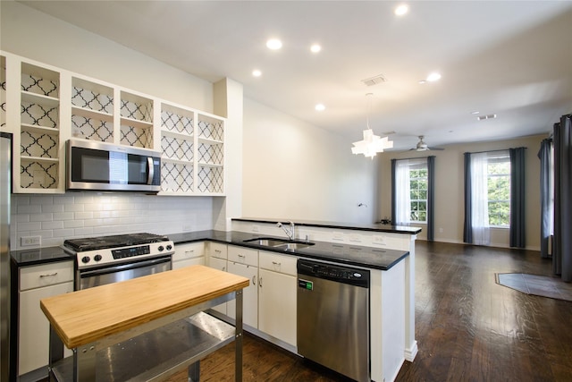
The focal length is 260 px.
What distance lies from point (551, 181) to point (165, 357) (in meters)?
7.68

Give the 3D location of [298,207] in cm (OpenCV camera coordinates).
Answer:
(27, 35, 532)

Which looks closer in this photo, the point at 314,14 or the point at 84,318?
the point at 84,318

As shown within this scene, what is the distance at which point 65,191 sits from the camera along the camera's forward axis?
7.19 feet

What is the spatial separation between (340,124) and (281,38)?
340 cm

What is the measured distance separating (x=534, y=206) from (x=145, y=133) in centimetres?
895

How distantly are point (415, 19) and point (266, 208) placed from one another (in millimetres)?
3253

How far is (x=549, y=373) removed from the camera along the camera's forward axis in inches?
82.0

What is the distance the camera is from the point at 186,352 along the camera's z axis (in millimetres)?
1354

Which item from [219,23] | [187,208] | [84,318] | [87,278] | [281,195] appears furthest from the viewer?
[281,195]

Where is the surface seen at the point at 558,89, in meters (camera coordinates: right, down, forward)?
(3.92, -1.47, 3.74)

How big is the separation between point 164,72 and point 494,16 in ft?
11.3

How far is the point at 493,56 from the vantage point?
2.93 meters

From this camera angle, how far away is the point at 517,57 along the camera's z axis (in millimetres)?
2936

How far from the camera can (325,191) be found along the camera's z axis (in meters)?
6.22

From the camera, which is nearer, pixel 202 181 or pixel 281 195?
pixel 202 181

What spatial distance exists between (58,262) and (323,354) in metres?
2.16

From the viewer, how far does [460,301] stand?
11.5 ft

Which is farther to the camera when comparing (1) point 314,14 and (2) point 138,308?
(1) point 314,14

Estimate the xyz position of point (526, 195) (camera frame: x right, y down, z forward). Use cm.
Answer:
(632, 12, 682)

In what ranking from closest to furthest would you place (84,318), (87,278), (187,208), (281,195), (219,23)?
(84,318)
(87,278)
(219,23)
(187,208)
(281,195)

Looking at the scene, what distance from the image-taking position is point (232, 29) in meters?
2.52

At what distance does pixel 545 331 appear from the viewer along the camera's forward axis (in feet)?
8.92
